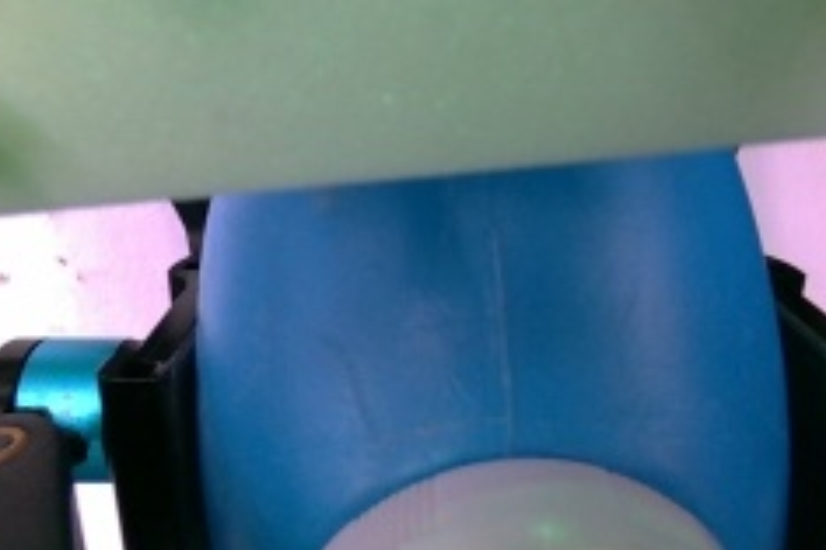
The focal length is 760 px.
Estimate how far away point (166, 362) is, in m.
0.081
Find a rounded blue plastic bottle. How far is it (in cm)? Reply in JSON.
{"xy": [467, 320], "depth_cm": 7.1}
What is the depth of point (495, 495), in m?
0.064
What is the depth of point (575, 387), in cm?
7.0
